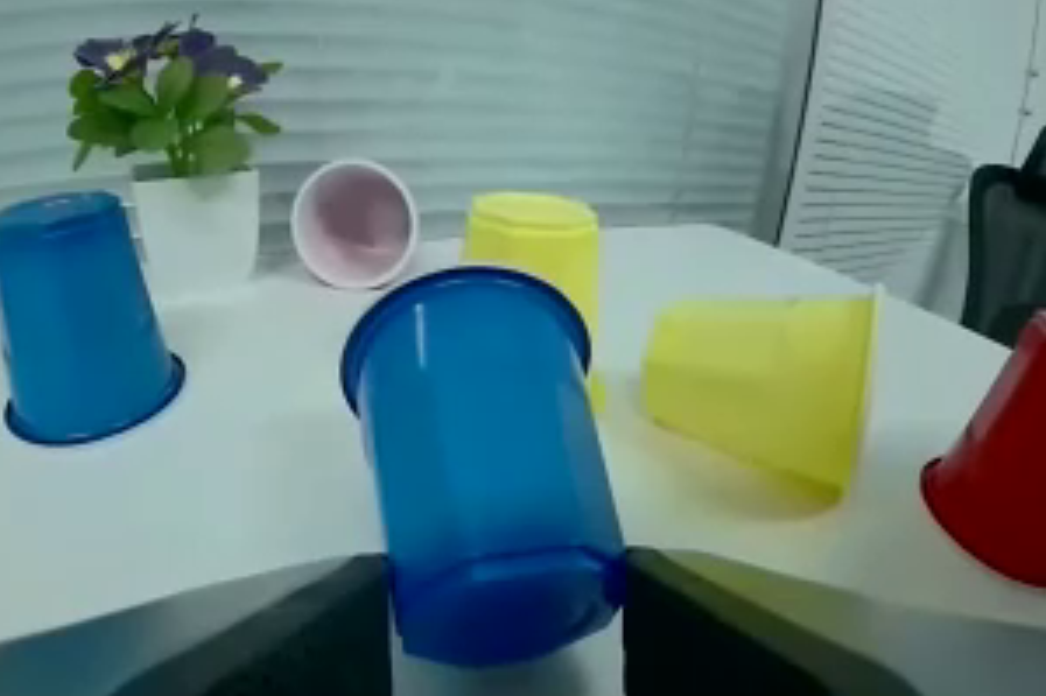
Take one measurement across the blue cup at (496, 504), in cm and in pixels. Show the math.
Physical size ≈ 8.8 cm
Endpoints: (444, 270), (531, 659)
Size in pixels = √((531 − 444)² + (659 − 270)²) = 399 px
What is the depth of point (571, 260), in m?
0.178
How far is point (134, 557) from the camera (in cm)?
11.6
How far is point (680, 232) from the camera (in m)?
0.500
